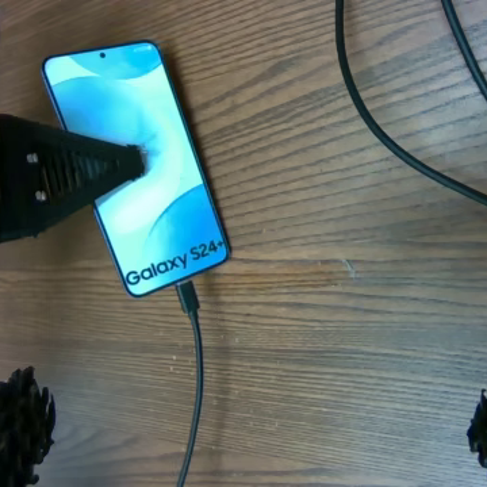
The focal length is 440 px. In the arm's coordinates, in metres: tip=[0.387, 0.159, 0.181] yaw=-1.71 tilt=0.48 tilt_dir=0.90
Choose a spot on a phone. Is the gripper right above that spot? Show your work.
Phone: pixel (110, 87)
Going straight down, the gripper lands at: (403, 244)
Gap right in the picture ≈ -0.180 m
Gap up in the picture ≈ 0.096 m
Picture right, in the arm's axes = (cos(yaw), sin(yaw)) = (cos(-1.71), sin(-1.71)) = (-0.139, -0.990)
Picture up, in the arm's axes = (-sin(yaw), cos(yaw)) = (0.990, -0.139)
Move = gap right · picture right + gap up · picture up = -0.180 · (-0.139, -0.990) + 0.096 · (0.990, -0.139) = (0.120, 0.165) m
Goal = tip + move = (0.387, 0.159) + (0.120, 0.165) = (0.507, 0.324) m
Length of the move = √(0.120² + 0.165²) = 0.204 m
Lined up (within 0.02 m)? 0.204 ≥ 0.02, so no
